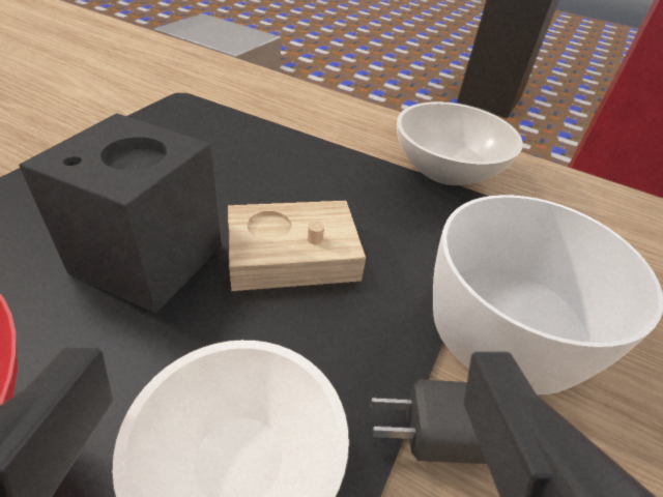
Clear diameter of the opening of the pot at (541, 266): 3.9 inches
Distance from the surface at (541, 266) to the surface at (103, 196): 9.5 inches
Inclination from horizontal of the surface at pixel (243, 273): 90 degrees
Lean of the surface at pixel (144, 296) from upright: 0 degrees
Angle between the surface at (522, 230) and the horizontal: 83 degrees
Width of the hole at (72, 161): 0.3 inches
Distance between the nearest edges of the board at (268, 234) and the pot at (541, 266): 1.5 inches
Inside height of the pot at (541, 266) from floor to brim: 2.0 inches
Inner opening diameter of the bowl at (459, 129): 3.5 inches
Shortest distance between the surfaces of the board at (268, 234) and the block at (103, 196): 0.2 inches
